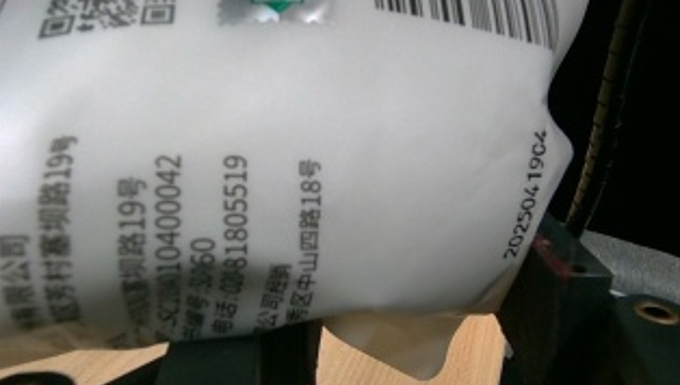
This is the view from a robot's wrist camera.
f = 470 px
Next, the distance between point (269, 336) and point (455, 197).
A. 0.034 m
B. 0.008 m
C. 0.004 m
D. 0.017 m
A
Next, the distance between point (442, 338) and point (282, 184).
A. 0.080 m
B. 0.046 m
B
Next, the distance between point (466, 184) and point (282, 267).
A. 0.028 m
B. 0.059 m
A
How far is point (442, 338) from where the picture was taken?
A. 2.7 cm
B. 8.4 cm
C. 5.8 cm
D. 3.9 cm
B
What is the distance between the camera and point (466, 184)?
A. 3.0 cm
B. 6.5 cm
B
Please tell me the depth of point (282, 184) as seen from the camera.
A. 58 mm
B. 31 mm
A
